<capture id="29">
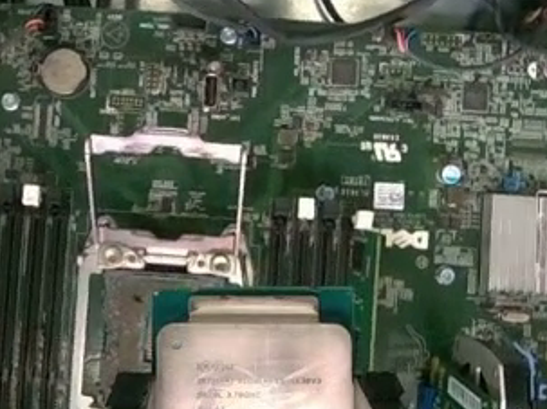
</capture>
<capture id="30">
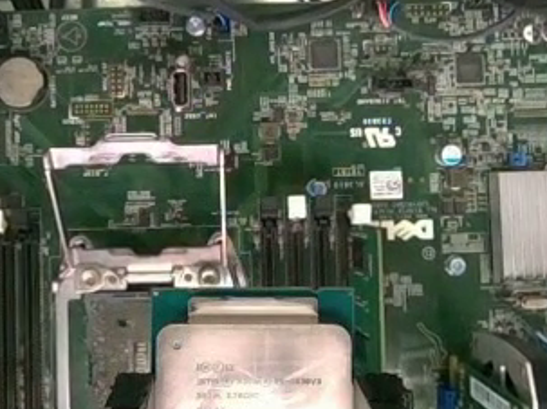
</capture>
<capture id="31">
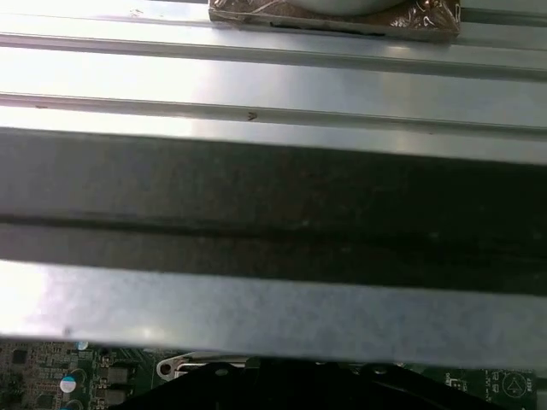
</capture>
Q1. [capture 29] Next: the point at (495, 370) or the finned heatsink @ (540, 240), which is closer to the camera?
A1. For the point at (495, 370) versus the finned heatsink @ (540, 240), closer to the camera is the point at (495, 370).

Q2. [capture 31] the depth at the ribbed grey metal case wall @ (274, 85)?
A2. The ribbed grey metal case wall @ (274, 85) appears at a camera distance of 21.5 centimetres.

